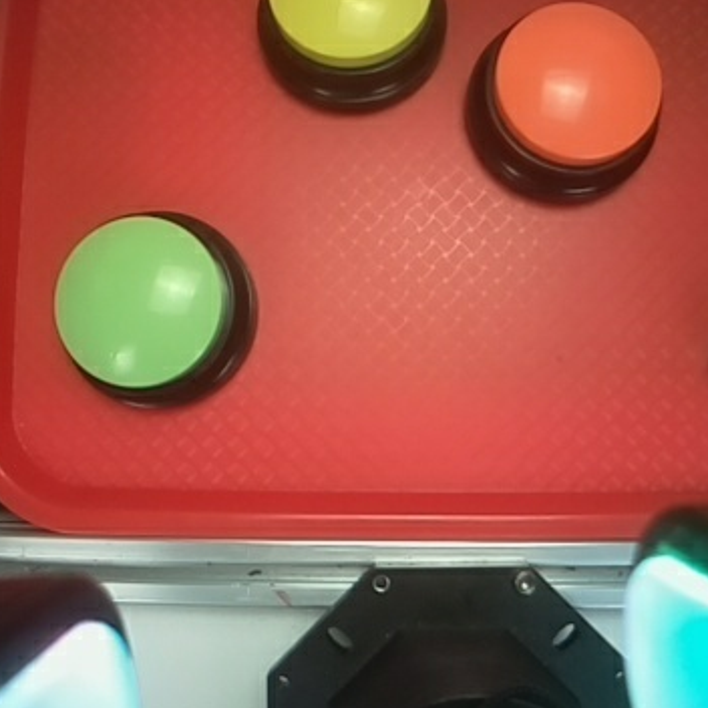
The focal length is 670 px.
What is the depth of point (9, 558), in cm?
27.1
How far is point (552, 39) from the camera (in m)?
0.27
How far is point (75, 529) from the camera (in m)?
0.27
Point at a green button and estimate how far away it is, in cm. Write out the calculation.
Position in the image: (141, 296)
Edges: (79, 362), (200, 241)
Apparent size = √((200 − 79)² + (362 − 241)²) = 171 px
Real size ≈ 6.8 cm
Depth = focal length × real size / apparent size = 670 × 6.8 / 171 = 26.6 cm
